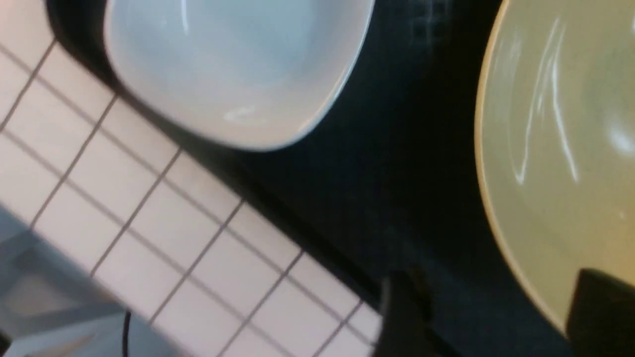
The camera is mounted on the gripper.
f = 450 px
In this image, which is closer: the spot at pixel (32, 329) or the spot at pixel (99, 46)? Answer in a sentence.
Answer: The spot at pixel (99, 46) is closer to the camera.
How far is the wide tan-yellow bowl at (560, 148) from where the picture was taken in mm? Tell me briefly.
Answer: Approximately 247 millimeters.
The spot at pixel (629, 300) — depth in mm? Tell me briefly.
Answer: Roughly 102 millimeters from the viewpoint.
